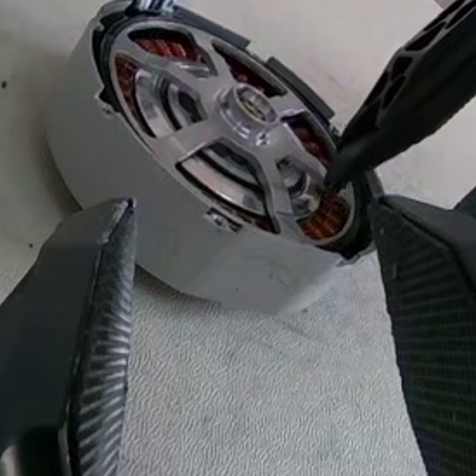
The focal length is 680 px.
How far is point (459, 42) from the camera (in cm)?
16.8
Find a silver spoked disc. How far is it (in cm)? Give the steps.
Pixel: (220, 120)
Opposite edges: (118, 33), (346, 229)
Size in pixels = √((346 − 118)² + (229 − 33)²) = 301 px
Physical size ≈ 7.9 cm
Distance from the camera = focal length × physical size / size in pixels = 680 × 7.9 / 301 = 17.8 cm
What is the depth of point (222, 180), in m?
0.164
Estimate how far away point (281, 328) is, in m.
0.176
